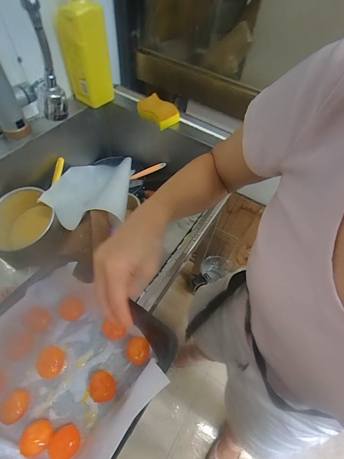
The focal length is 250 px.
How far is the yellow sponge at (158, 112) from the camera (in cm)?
67.3
